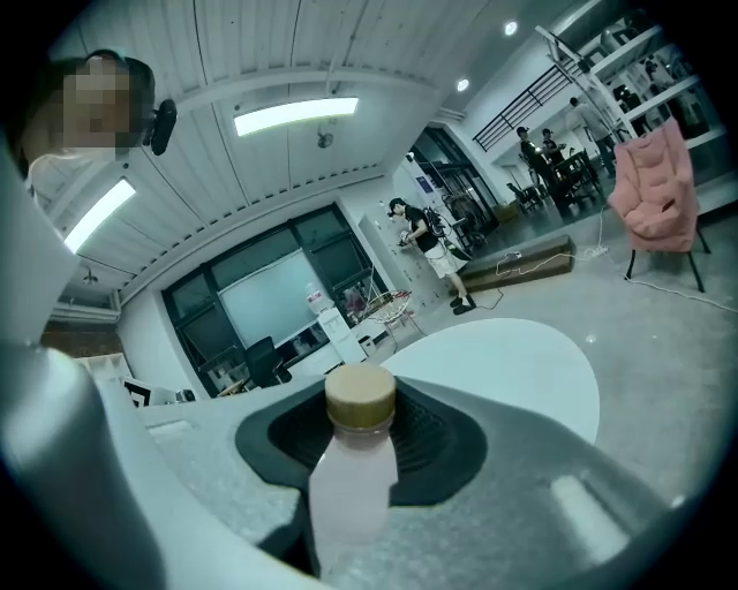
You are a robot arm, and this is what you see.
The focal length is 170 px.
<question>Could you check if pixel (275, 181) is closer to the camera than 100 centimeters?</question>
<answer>No.</answer>
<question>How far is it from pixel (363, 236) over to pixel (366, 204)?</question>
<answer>Approx. 70 centimeters.</answer>
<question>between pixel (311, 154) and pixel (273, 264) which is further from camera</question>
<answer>Pixel (273, 264).</answer>
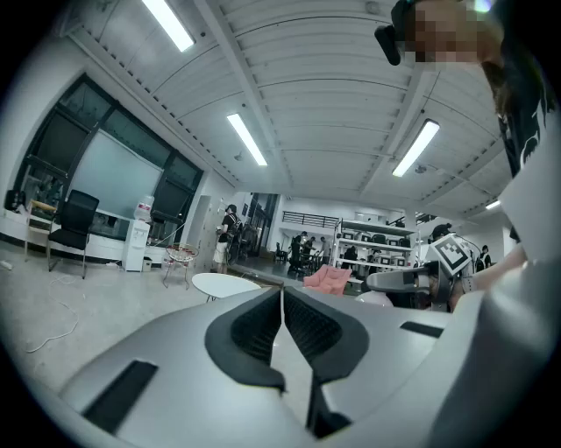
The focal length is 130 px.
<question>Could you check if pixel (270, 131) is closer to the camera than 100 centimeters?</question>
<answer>No.</answer>
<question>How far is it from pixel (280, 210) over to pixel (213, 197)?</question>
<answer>Approx. 302 centimeters.</answer>
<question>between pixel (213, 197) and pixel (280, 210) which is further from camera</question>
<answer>Pixel (280, 210).</answer>
